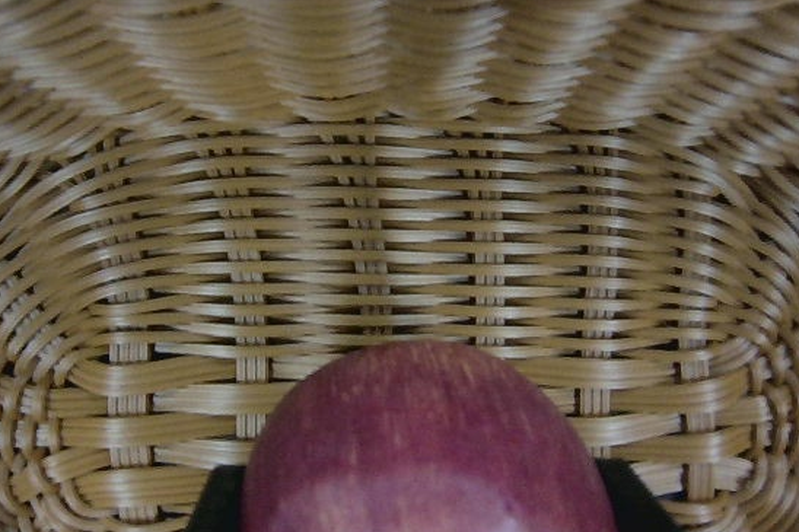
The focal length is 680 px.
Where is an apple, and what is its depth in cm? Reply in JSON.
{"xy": [416, 468], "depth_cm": 11.3}
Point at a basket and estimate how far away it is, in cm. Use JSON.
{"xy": [228, 140], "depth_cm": 17.8}
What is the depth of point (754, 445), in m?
0.200
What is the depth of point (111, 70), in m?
0.148
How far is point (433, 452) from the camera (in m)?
0.115
